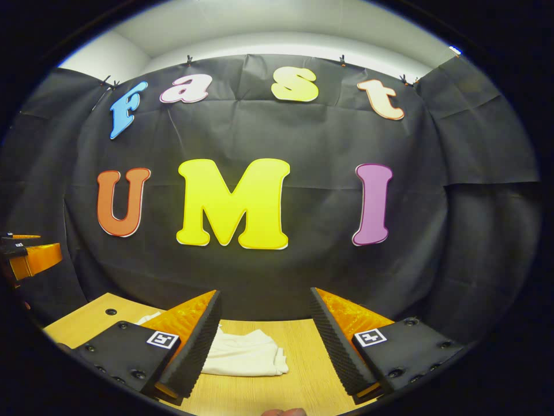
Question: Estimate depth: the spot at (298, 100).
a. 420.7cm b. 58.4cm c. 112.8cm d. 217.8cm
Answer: b.

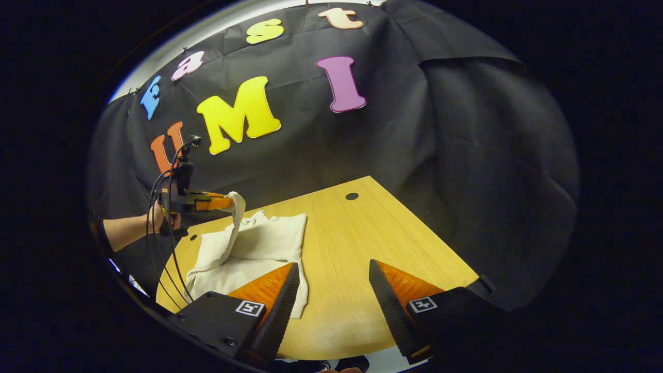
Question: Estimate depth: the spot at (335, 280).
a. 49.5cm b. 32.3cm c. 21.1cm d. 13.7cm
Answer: b.

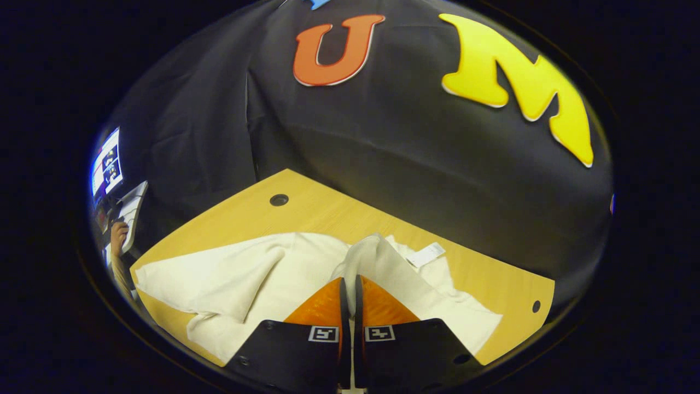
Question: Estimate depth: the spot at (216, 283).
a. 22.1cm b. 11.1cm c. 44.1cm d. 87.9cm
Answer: a.

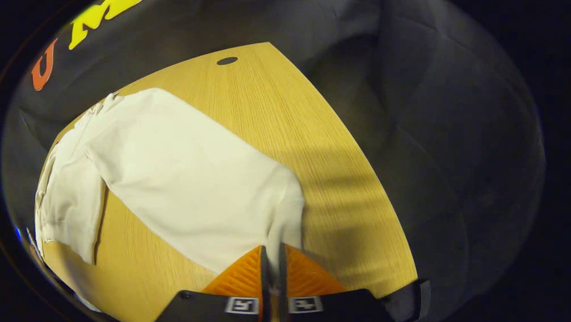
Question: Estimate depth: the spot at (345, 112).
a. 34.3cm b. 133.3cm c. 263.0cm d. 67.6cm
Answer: d.

